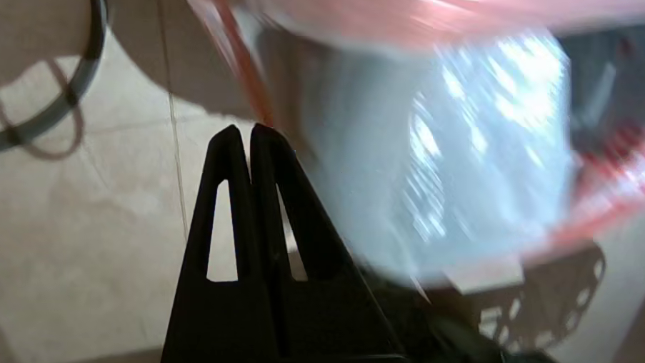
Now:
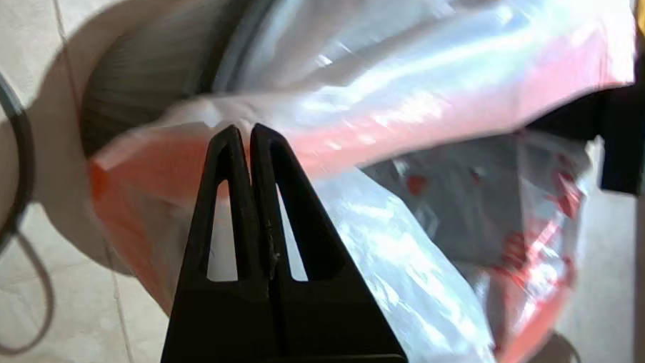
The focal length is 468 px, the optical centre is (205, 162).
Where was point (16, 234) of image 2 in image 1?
[85, 89]
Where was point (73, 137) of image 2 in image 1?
out of view
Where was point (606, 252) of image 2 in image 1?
out of view
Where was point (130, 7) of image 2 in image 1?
out of view
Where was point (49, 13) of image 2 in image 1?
out of view
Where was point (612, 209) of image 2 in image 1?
out of view
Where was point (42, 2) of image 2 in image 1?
out of view
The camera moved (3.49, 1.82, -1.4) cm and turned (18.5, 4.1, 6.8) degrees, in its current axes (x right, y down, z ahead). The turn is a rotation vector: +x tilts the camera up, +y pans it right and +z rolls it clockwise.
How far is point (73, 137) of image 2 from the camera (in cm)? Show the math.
Match in image 1: out of view, so can't triangulate
Estimated depth: about 42.8 cm
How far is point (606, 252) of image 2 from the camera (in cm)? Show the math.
Match in image 1: out of view, so can't triangulate
Estimated depth: about 68.2 cm
